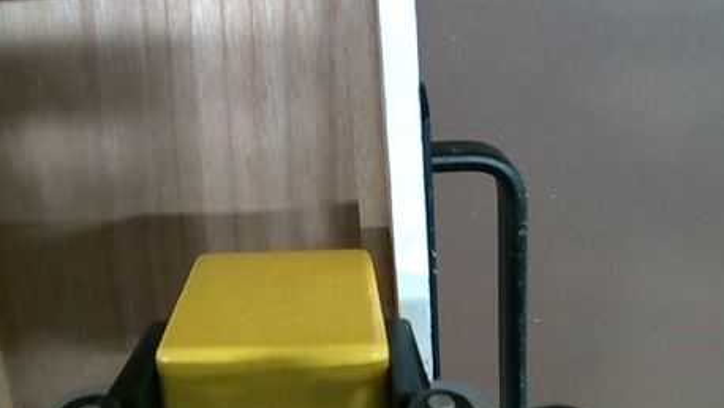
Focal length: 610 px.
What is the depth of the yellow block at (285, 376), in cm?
12.8
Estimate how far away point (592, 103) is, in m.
0.332
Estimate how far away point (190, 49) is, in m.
0.181
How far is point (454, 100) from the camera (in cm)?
34.0
